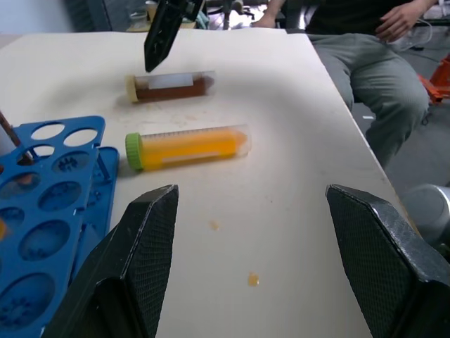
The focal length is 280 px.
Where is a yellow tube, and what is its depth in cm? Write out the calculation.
Pixel: (155, 151)
Opposite edges: (127, 152), (249, 143)
Apparent size = √((249 − 127)² + (152 − 143)²) = 122 px
True size ≈ 12.0 cm
Depth = focal length × true size / apparent size = 280 × 12.0 / 122 = 27.5 cm
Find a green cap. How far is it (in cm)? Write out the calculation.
Pixel: (133, 144)
Opposite edges: (132, 133), (135, 169)
Apparent size = √((135 − 132)² + (169 − 133)²) = 36 px
True size ≈ 3.3 cm
Depth = focal length × true size / apparent size = 280 × 3.3 / 36 = 25.7 cm
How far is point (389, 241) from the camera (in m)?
0.065
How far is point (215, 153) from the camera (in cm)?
26.4
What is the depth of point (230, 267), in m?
0.185
